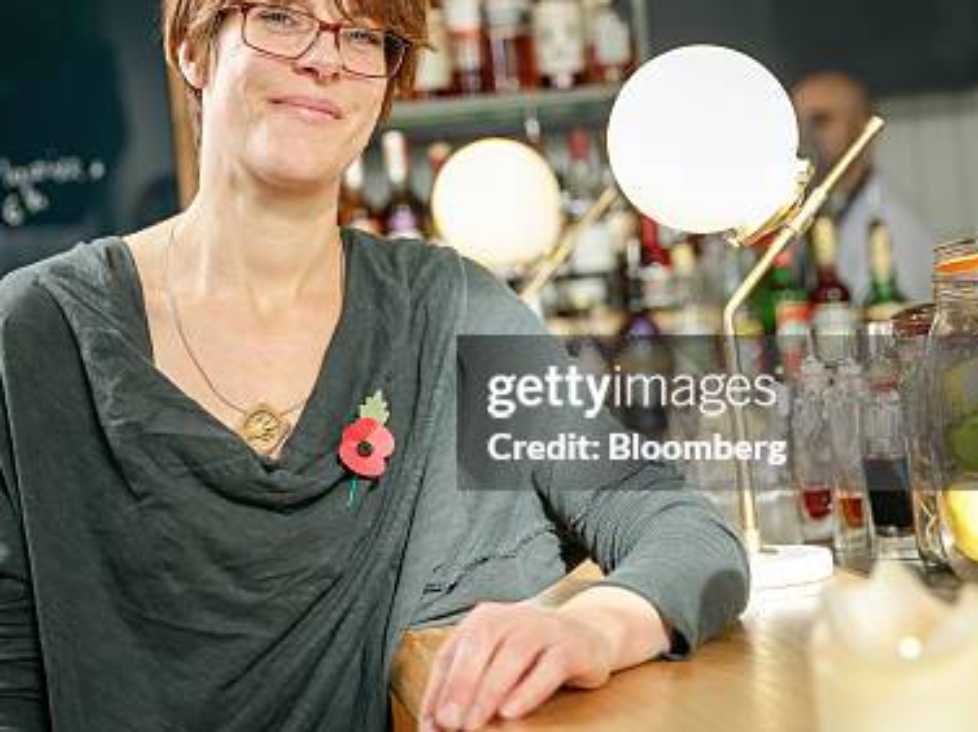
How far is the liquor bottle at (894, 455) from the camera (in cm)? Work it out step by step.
Edges: (873, 321), (895, 558)
Physical size ≈ 22.0 cm
Size in the image = √((895 − 873)² + (558 − 321)²) = 238 px
Focal length ≈ 1930 px
Depth = focal length × physical size ÷ size in the image = 1930 × 22.0 ÷ 238 = 178.4 cm
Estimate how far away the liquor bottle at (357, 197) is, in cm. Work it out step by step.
Edges: (358, 157), (379, 234)
Physical size ≈ 14.3 cm
Size in the image = √((379 − 358)² + (234 − 157)²) = 80 px
Depth = focal length × physical size ÷ size in the image = 1930 × 14.3 ÷ 80 = 345.0 cm
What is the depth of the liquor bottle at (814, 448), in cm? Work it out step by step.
Edges: (808, 354), (815, 543)
Physical size ≈ 18.3 cm
Size in the image = √((815 − 808)² + (543 − 354)²) = 189 px
Depth = focal length × physical size ÷ size in the image = 1930 × 18.3 ÷ 189 = 186.9 cm
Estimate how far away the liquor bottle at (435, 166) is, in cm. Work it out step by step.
Edges: (442, 141), (428, 235)
Physical size ≈ 17.1 cm
Size in the image = √((442 − 428)² + (235 − 141)²) = 95 px
Depth = focal length × physical size ÷ size in the image = 1930 × 17.1 ÷ 95 = 347.4 cm
